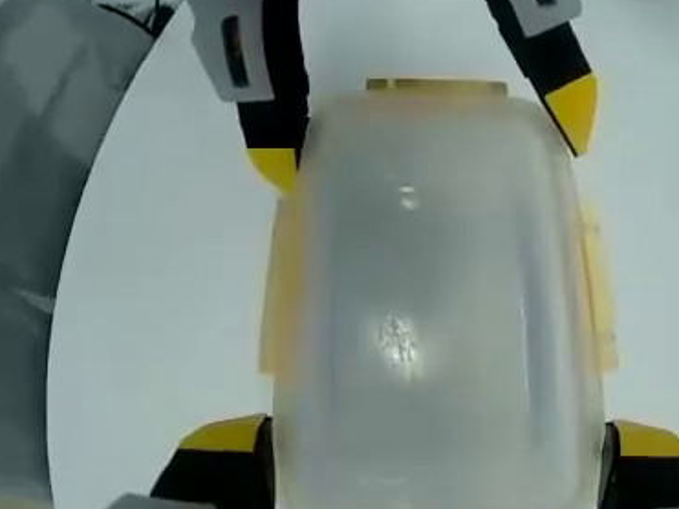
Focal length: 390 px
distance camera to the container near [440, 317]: 153 millimetres.
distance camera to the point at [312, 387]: 150 millimetres.
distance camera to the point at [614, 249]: 180 millimetres.
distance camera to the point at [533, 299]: 145 millimetres.
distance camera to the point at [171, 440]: 188 millimetres.
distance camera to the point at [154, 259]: 231 millimetres.
